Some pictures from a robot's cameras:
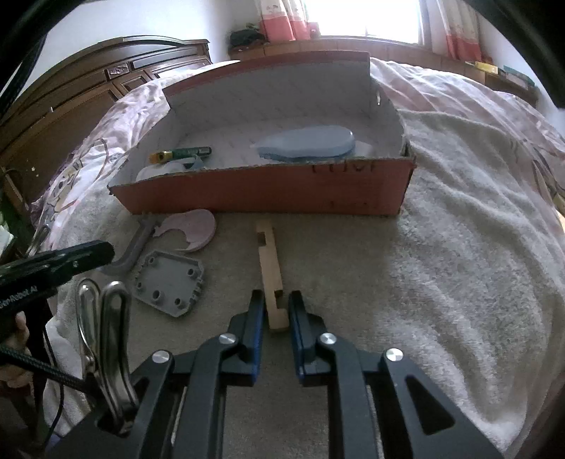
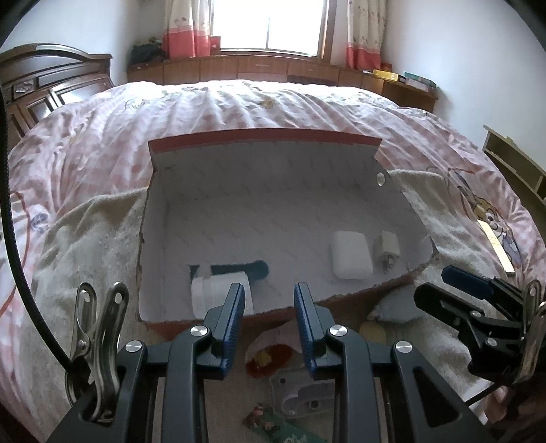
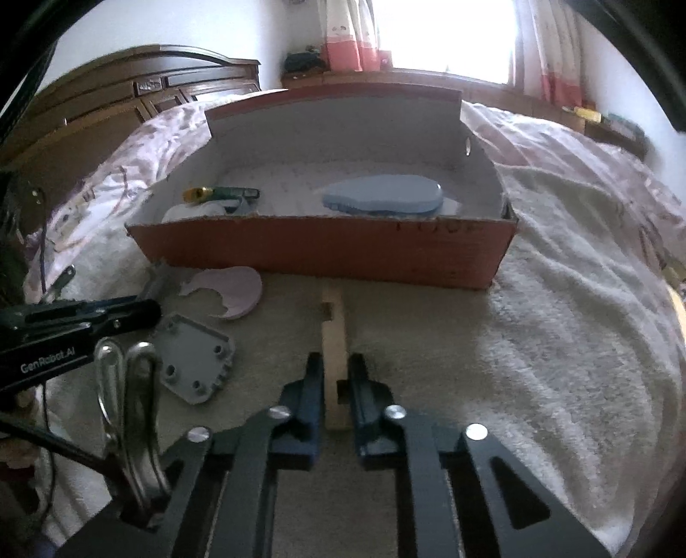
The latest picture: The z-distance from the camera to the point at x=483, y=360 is 4.7 inches.
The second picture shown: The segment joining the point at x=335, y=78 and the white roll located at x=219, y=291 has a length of 105.3 inches.
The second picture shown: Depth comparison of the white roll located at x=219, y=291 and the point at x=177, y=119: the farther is the point at x=177, y=119.
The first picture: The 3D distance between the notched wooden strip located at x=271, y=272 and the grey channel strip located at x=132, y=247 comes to 5.9 inches.
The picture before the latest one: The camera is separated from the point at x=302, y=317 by 3.6 inches.
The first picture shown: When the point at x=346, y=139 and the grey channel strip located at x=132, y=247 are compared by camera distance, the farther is the grey channel strip located at x=132, y=247.
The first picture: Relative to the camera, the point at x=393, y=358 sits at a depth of 2.6 inches.
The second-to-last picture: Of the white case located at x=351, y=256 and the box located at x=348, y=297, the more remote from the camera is the white case.
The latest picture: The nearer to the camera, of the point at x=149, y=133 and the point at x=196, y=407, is the point at x=196, y=407.
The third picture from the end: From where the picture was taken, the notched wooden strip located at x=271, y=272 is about 5.1 inches away.
